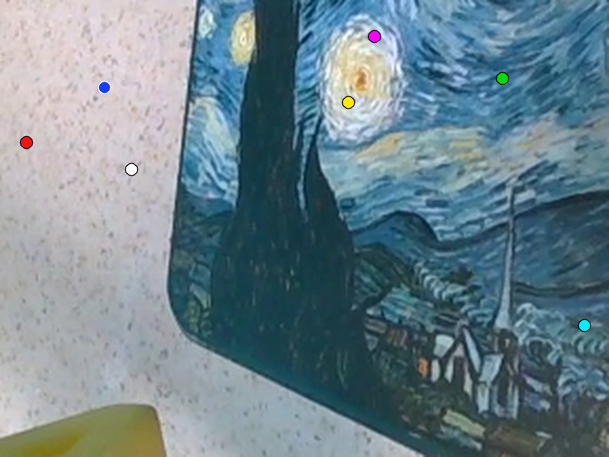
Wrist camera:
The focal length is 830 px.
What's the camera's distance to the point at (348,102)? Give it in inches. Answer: 6.0 inches.
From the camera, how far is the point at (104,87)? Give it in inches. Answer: 16.1 inches.
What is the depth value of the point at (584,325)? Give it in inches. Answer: 4.4 inches.
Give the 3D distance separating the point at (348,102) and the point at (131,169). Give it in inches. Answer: 9.7 inches.
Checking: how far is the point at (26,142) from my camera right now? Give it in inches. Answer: 19.0 inches.
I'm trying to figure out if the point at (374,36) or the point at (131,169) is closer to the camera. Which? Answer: The point at (374,36).
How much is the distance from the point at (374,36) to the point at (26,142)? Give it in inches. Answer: 14.8 inches.
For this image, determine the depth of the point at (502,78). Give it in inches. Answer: 4.8 inches.
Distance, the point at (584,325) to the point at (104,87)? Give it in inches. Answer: 13.2 inches.
